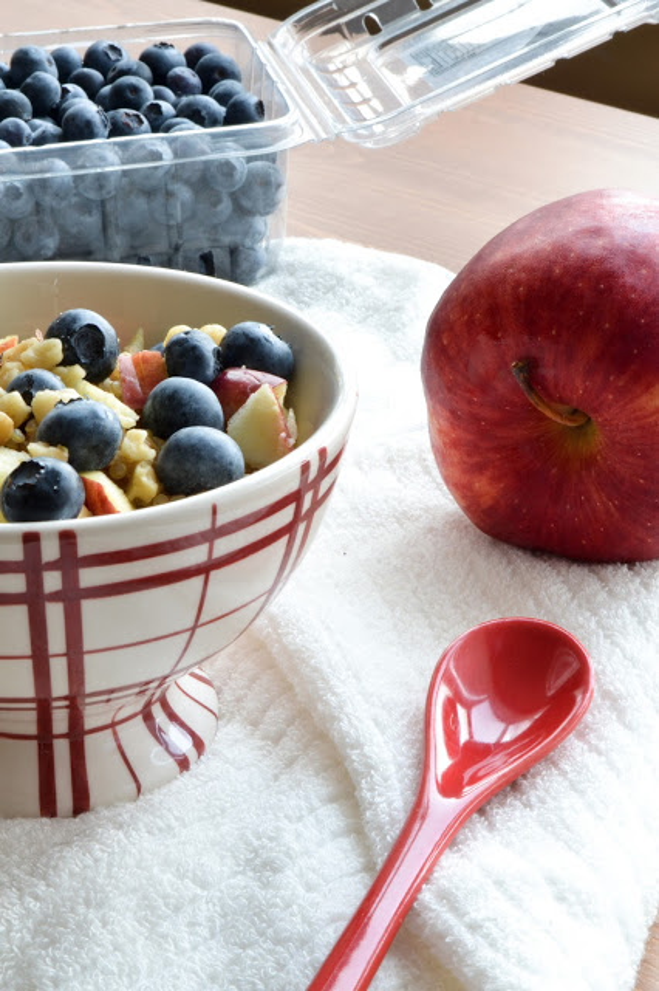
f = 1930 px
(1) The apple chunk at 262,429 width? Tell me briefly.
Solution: Somewhere near 0.6 inches.
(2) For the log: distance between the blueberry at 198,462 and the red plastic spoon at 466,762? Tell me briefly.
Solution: Straight line: 3.5 inches.
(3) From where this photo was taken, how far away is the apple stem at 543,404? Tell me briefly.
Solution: 17.9 inches from the camera.
